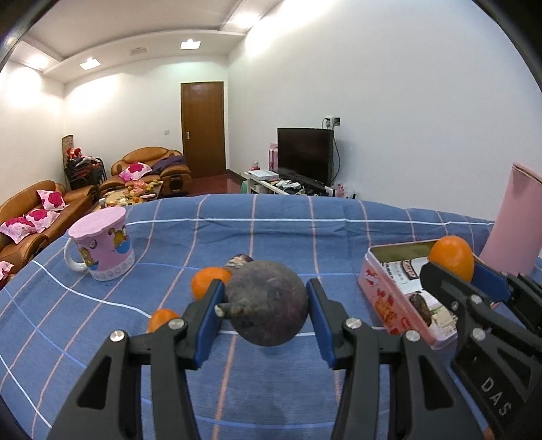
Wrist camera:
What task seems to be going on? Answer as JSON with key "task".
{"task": "picking up a round, dark purple fruit with the gripper"}
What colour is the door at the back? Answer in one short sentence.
The door is brown.
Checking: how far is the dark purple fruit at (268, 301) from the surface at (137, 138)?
distance from the dark purple fruit at (268, 301) to the surface at (137, 138) is roughly 434.0cm
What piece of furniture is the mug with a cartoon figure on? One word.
Table
